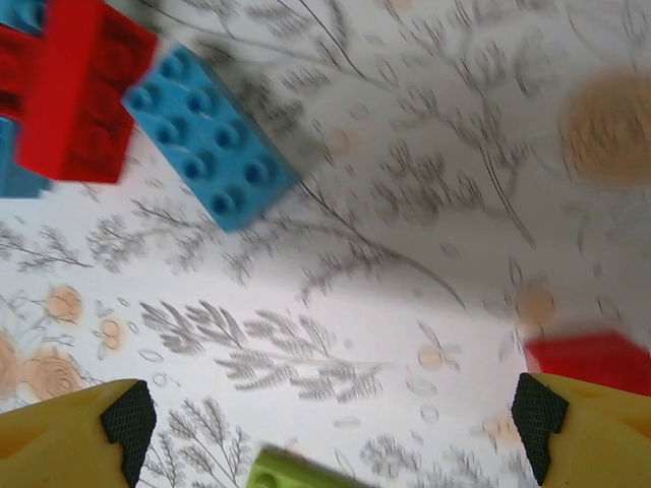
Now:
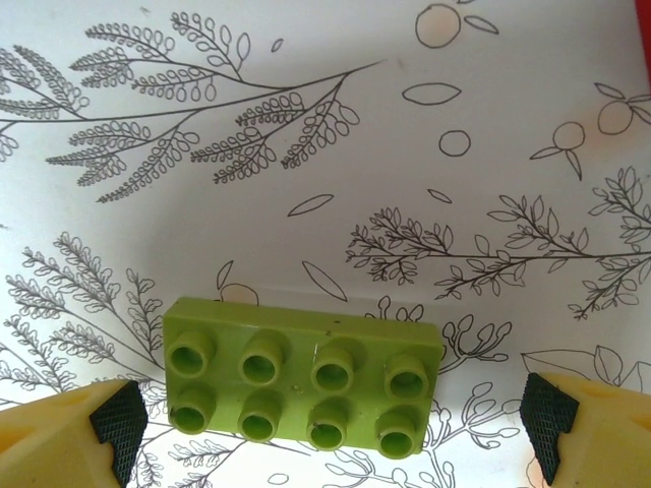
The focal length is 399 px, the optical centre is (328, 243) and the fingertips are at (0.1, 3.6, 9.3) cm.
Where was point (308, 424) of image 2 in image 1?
out of view
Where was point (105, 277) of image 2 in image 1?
[223, 426]
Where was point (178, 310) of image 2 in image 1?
[260, 462]
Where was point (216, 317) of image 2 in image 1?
[279, 472]
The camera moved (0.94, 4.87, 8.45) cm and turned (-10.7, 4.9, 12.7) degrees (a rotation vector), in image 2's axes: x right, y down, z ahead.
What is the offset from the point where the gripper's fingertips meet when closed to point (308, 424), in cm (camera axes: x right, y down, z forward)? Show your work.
In image 1: out of view, so can't triangulate
Depth by eye ≈ 9.3 cm
Right of the camera = (x - centre x) × depth / focal length = (308 - 328) × 9.3 / 399 = -0.5 cm
Down from the camera = (y - centre y) × depth / focal length = (424 - 243) × 9.3 / 399 = 4.2 cm
From the fingertips = (right, down, depth) - fingertips = (-0.5, 4.2, 9.3) - (0.1, 3.6, 9.3) = (-0.6, 0.6, 0.0) cm
Between the fingers? yes
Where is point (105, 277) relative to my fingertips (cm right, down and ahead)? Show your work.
In image 1: (223, 426)
Lens distortion: small
Without the rotation = (223, 426) rotated by (10.7, -4.9, -12.7) degrees = (228, 366)
Disparity in x = 228 - 105 = 123 px
Pixels from centre = 228 - 328 = -100 px
Depth = (focal length × move right - pixels from centre × move ahead) / disparity = (399 × 0.94 - (-100) × 8.45) / 123 = (375.06 - (-845)) / 123 = 1220.06 / 123 = 9.9 cm
Right of the camera = (x - centre x) × depth / focal length = (105 - 328) × 9.9 / 399 = -5.5 cm
Down from the camera = (y - centre y) × depth / focal length = (277 - 243) × 9.9 / 399 = 0.8 cm
From the fingertips = (right, down, depth) - fingertips = (-5.5, 0.8, 9.9) - (0.1, 3.6, 9.3) = (-5.6, -2.8, 0.6) cm
Between the fingers? no
